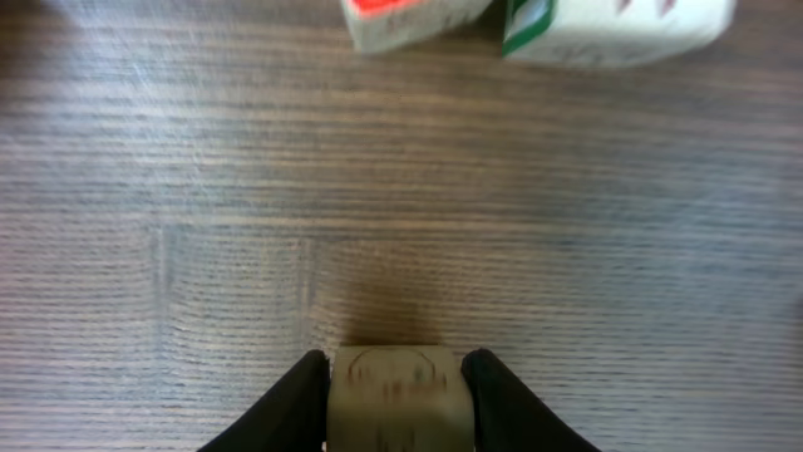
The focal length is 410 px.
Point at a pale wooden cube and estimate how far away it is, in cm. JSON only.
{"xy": [399, 408], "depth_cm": 7.9}
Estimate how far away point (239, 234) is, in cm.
10.2
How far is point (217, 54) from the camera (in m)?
0.09
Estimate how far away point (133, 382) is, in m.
0.11
